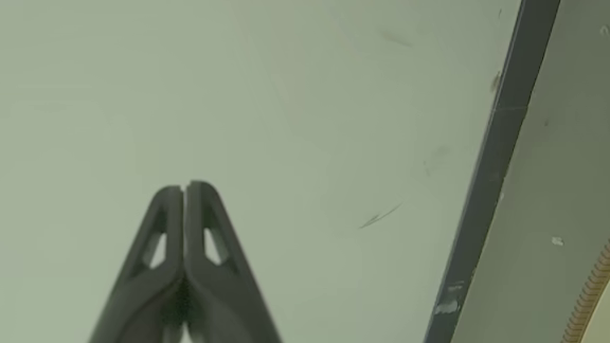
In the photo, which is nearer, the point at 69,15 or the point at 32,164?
the point at 69,15

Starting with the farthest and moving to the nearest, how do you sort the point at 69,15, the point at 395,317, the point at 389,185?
the point at 395,317 → the point at 389,185 → the point at 69,15

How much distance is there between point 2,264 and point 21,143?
0.589 feet

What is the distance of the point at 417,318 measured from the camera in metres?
0.90

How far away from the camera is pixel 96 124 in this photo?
534 mm

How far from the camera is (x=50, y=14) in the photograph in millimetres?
456

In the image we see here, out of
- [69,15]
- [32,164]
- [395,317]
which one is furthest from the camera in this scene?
[395,317]

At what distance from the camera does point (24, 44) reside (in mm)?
461

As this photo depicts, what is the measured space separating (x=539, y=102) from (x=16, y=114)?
0.59m

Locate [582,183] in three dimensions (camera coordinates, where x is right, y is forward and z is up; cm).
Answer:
(28.8, 65.3, -1.4)

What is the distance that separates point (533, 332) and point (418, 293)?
160 mm

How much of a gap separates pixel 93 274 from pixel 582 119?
0.58 m

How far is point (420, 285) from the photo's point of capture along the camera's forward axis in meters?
0.85

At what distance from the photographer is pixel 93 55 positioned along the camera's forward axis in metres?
0.49

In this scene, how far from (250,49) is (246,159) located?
136 mm

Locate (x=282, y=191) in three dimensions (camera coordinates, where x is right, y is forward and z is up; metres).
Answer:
(-0.028, 0.670, -0.025)

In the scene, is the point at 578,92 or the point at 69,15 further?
the point at 578,92

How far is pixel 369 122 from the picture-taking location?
0.65m

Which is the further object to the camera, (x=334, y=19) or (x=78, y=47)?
(x=334, y=19)

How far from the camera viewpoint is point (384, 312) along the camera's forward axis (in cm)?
87.2

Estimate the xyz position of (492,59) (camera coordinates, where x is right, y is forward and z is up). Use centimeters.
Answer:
(20.1, 65.9, 12.3)

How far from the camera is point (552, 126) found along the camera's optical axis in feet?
2.24

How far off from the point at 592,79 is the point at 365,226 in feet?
0.96
